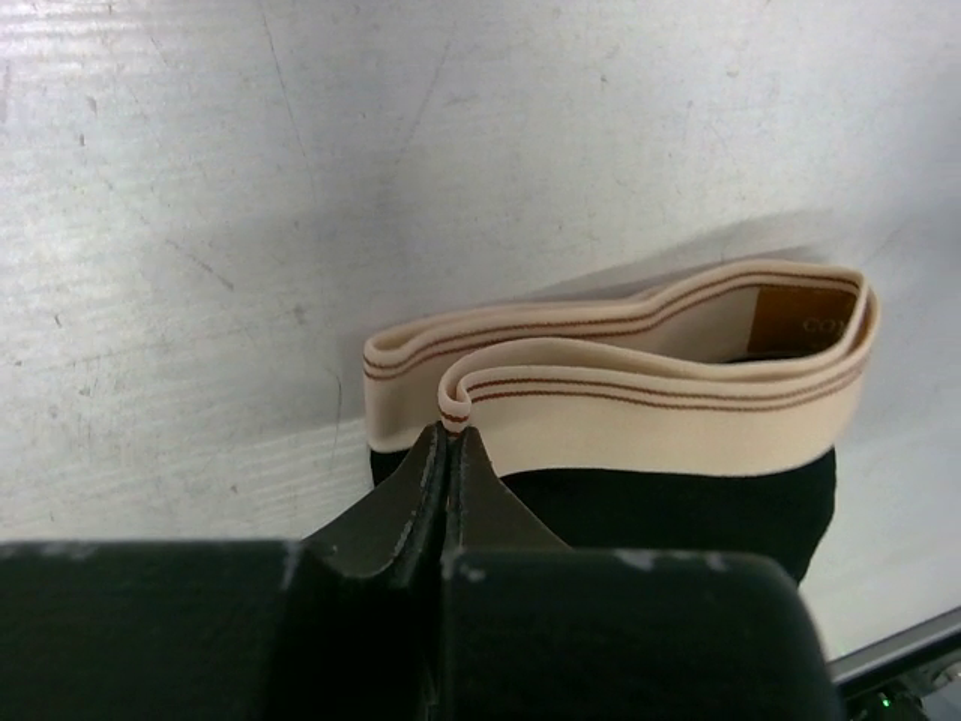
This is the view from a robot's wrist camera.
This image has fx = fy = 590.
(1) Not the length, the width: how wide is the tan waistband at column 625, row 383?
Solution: 4.5 cm
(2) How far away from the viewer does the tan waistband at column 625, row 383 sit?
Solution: I'd say 14.5 cm.
